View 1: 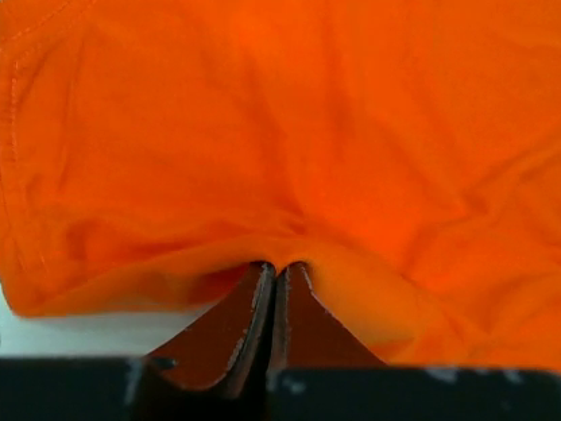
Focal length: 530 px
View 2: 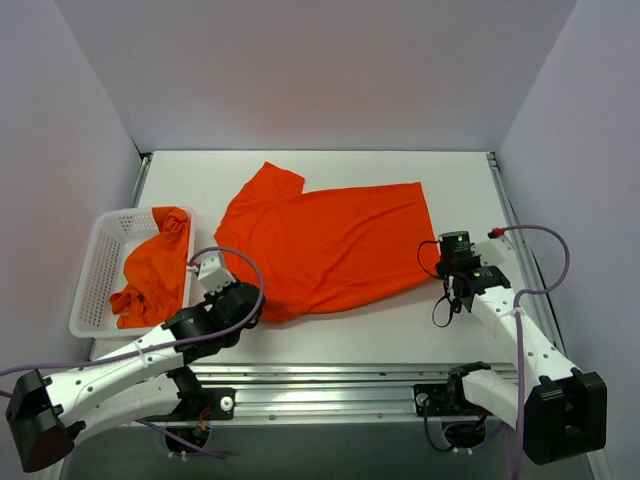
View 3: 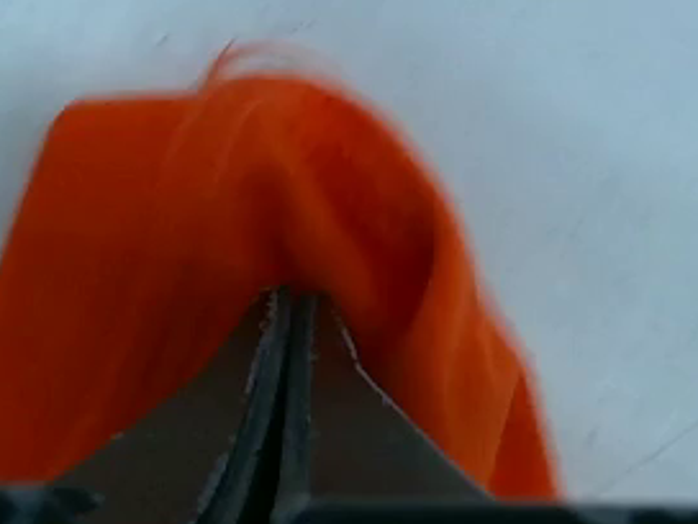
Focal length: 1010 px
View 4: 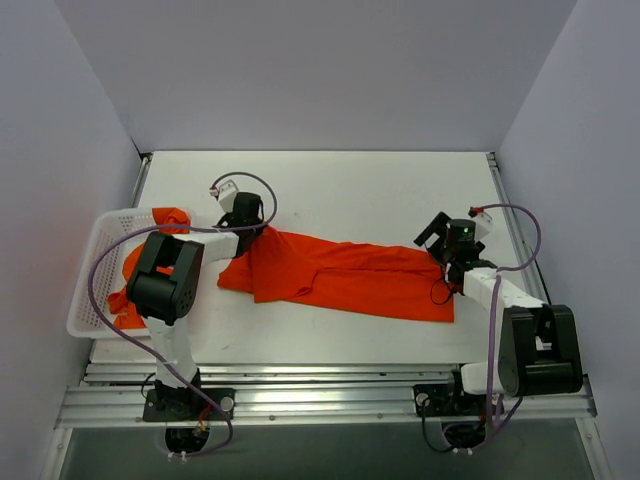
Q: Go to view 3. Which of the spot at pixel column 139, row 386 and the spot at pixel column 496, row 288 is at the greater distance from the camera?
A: The spot at pixel column 496, row 288, by depth.
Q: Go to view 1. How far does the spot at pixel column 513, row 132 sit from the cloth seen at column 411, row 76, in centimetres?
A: approx 8.2 cm
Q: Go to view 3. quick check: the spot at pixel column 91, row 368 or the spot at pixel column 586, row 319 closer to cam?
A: The spot at pixel column 91, row 368 is closer to the camera.
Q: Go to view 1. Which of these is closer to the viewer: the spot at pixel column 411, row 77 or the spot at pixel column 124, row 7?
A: The nearer one is the spot at pixel column 124, row 7.
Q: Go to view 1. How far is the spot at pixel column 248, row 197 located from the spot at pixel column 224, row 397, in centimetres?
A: That's roughly 22.1 cm.
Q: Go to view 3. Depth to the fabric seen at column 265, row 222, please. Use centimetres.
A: 15.7 cm.
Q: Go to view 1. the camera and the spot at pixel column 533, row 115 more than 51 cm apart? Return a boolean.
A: false
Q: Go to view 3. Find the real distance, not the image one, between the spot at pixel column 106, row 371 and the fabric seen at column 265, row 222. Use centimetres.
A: They're about 3.3 cm apart.
